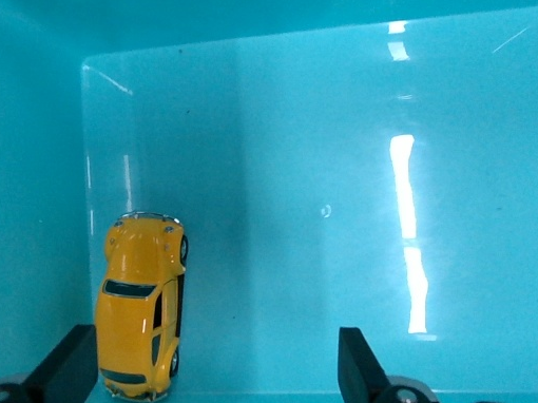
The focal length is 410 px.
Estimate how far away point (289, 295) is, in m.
0.25
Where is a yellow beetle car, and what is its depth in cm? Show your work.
Pixel: (139, 303)
Opposite edges: (132, 399), (146, 214)
Size in pixels = sqrt((146 - 132)^2 + (399 - 214)^2) = 186 px
Real size: about 10.7 cm
Distance = focal length * real size / size in pixels = 410 * 10.7 / 186 = 23.6 cm
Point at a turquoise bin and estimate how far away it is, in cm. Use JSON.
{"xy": [345, 97], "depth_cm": 24.8}
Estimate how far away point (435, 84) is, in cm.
24.1
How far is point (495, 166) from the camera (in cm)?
23.6
